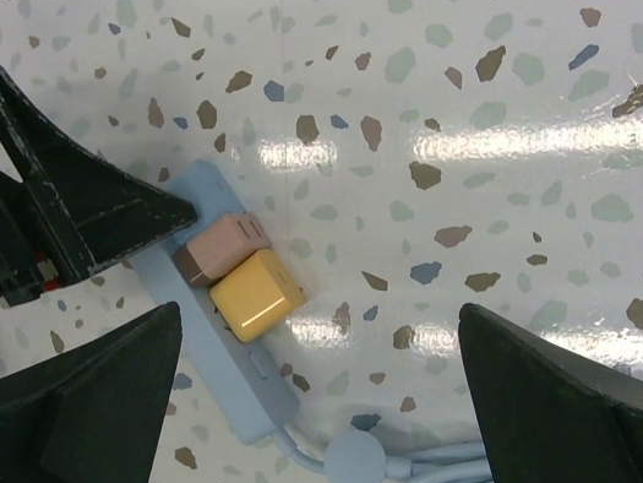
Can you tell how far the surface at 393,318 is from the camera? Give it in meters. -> 0.291 m
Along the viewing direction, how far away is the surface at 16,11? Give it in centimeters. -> 36.5 cm
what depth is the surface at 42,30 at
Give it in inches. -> 14.1 in
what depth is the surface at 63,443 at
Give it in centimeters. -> 8.0 cm
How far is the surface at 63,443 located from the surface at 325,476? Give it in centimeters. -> 26.6 cm
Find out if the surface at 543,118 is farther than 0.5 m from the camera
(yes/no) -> No
